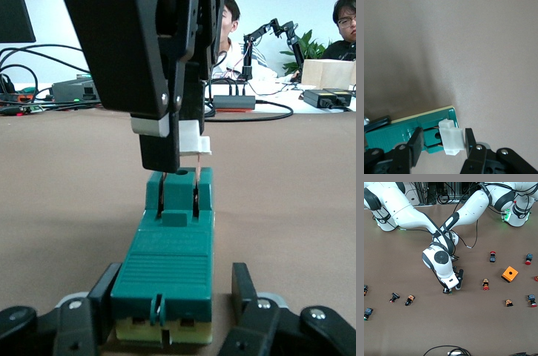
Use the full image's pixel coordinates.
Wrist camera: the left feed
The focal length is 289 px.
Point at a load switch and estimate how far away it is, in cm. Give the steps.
Position in the image: (165, 255)
Endpoints: (126, 254), (213, 256)
Size in pixels = sqrt((213 - 126)^2 + (256 - 254)^2) = 87 px
True size: about 4.4 cm
Depth = focal length * true size / size in pixels = 289 * 4.4 / 87 = 14.6 cm
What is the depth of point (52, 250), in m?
0.196
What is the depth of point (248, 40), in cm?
117.0
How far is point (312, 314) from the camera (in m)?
0.104
